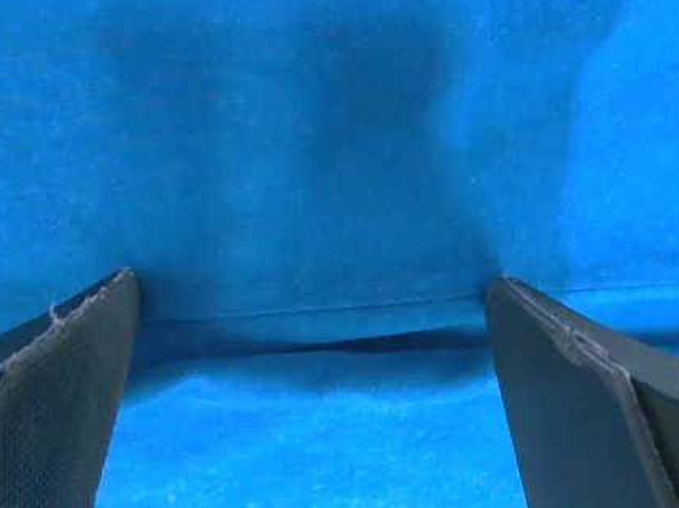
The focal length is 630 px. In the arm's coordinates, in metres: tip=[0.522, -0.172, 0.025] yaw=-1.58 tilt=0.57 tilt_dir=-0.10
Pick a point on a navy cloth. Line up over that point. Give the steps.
Navy cloth: at (324, 90)
Spot straight below the gripper: (317, 283)
Error right in the picture ≈ 0.002 m
Error up in the picture ≈ 0.045 m
Picture right, in the arm's axes = (cos(yaw), sin(yaw)) = (cos(-1.58), sin(-1.58)) = (-0.009, -1.000)
Picture up, in the arm's axes = (-sin(yaw), cos(yaw)) = (1.000, -0.009)
Move = error right * picture right + error up * picture up = 0.002 * (-0.009, -1.000) + 0.045 * (1.000, -0.009) = (0.045, -0.002) m
Target = tip + move = (0.522, -0.172) + (0.045, -0.002) = (0.567, -0.174) m
Length of the move = sqrt(0.045^2 + (-0.002)^2) = 0.045 m
Lined up already (within 0.02 m)? 0.045 >= 0.02, so no
